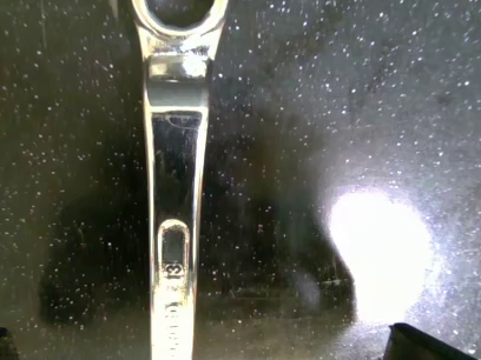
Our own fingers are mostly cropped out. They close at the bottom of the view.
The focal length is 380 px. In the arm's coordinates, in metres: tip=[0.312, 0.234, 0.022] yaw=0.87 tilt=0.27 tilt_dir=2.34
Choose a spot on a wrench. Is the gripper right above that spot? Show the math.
Wrench: pixel (173, 200)
Where the gripper would land: (192, 329)
Offset right in the picture ≈ -0.006 m
Offset up in the picture ≈ 0.037 m
Picture right, in the arm's axes = (cos(yaw), sin(yaw)) = (cos(0.87), sin(0.87)) = (0.645, 0.764)
Picture up, in the arm's axes = (-sin(yaw), cos(yaw)) = (-0.764, 0.645)
Move = offset right · picture right + offset up · picture up = -0.006 · (0.645, 0.764) + 0.037 · (-0.764, 0.645) = (-0.032, 0.019) m
Goal = tip + move = (0.312, 0.234) + (-0.032, 0.019) = (0.280, 0.253) m
Length of the move = √((-0.032)² + 0.019²) = 0.037 m
Lined up (within 0.02 m)? 0.037 ≥ 0.02, so no
